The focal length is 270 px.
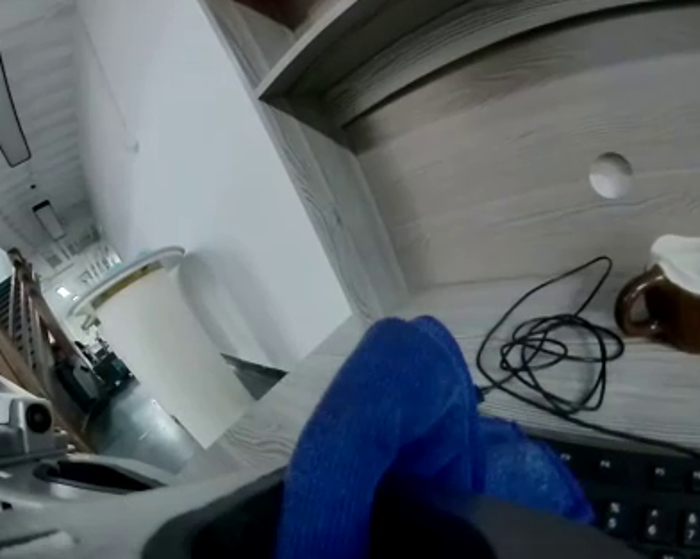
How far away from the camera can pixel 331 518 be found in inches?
2.16

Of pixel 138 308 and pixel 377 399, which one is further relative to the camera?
pixel 138 308

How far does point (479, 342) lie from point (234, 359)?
5.378 feet

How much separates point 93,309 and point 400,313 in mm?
896

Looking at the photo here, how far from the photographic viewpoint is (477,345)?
253 millimetres

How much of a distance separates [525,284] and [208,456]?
448mm

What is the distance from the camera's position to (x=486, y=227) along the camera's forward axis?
350 millimetres

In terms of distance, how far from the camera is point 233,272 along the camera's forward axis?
981mm

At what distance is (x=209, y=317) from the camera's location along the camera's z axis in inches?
56.73

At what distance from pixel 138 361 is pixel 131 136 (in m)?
1.036

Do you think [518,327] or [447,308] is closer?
[518,327]

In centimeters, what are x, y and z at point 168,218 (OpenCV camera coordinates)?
(-85.2, -32.0, 113.7)

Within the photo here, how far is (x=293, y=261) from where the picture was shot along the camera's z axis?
2.380 feet

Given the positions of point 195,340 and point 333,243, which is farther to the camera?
point 195,340

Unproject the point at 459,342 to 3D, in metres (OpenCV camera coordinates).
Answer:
(0.118, 0.063, 0.271)

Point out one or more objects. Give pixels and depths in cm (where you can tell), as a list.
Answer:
- mug (686, 293)
- cloth (381, 408): 7.2 cm

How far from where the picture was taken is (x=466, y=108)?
0.297 metres

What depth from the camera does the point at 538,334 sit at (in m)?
0.213
